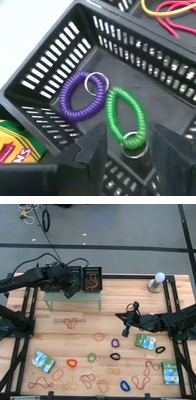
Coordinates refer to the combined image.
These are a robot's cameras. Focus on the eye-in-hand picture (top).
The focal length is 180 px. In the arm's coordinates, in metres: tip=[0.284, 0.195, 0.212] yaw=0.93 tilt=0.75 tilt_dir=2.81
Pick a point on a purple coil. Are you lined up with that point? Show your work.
Purple coil: pixel (80, 95)
Where the gripper would land if lowered vertically: (141, 142)
Gap right in the image ≈ -0.063 m
Gap up in the image ≈ 0.051 m
Image right, in the arm's axes = (cos(yaw), sin(yaw)) = (cos(0.93), sin(0.93)) = (0.598, 0.802)
Image up, in the arm's axes = (-sin(yaw), cos(yaw)) = (-0.802, 0.598)
Move = gap right × image right + gap up × image up = -0.063 × (0.598, 0.802) + 0.051 × (-0.802, 0.598) = (-0.079, -0.020) m
Goal = tip + move = (0.284, 0.195) + (-0.079, -0.020) = (0.205, 0.175) m
Length of the move = √((-0.079)² + (-0.020)²) = 0.081 m
Lined up (within 0.02 m)? 0.081 ≥ 0.02, so no
